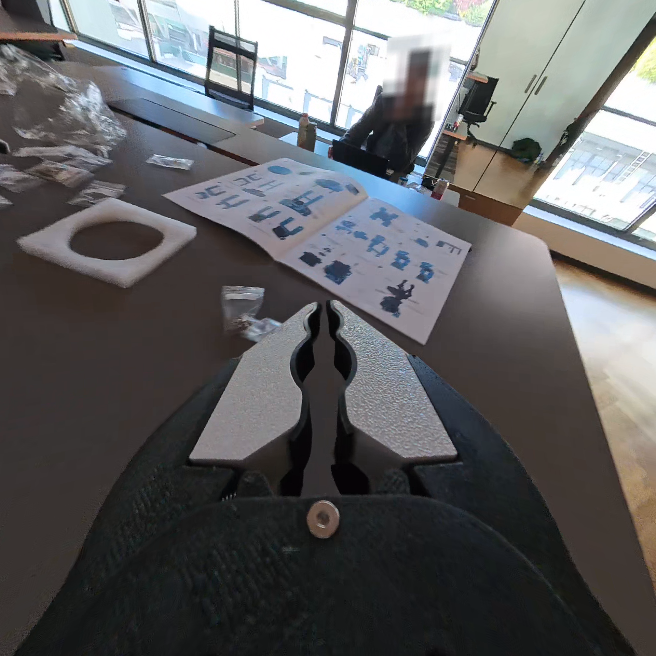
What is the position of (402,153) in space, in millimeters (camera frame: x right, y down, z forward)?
(470, -1099, 1731)

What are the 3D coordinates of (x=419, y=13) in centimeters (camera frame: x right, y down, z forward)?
(80.0, -273.9, 240.0)

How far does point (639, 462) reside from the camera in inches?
60.28

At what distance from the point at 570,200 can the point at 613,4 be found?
5.026 feet

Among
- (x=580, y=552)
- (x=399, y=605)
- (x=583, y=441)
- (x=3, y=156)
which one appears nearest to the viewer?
(x=399, y=605)

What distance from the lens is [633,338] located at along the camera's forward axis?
7.543 ft

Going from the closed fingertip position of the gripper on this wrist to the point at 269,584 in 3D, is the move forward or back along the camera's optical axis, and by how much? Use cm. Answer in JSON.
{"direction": "back", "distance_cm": 11.0}

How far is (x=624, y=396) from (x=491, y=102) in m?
2.351

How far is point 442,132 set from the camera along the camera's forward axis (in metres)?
2.432

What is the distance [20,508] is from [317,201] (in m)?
0.453

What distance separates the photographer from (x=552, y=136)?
2.118m

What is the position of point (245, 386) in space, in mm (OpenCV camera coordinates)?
(-25, 18, 84)

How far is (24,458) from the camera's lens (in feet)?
0.569

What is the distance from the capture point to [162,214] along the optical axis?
1.197 feet

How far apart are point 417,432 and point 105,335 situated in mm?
273

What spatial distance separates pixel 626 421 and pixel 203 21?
17.102 ft

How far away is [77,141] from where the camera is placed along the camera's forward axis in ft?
1.423

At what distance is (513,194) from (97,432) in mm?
3159

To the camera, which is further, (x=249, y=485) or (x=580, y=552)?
(x=580, y=552)

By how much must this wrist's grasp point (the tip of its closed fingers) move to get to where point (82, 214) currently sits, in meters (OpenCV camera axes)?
(-0.281, -0.118, 0.164)

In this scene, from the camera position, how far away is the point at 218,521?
50 mm

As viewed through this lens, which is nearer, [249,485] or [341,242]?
[249,485]

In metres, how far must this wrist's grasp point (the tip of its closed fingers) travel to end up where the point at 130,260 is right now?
0.249

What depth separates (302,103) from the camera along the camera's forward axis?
3.176 m

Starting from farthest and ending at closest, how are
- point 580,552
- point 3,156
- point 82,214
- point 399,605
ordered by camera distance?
1. point 3,156
2. point 82,214
3. point 580,552
4. point 399,605

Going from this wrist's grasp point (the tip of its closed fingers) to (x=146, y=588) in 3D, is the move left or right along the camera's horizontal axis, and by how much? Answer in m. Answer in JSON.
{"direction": "left", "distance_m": 0.026}

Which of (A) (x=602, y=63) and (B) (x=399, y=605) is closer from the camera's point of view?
(B) (x=399, y=605)
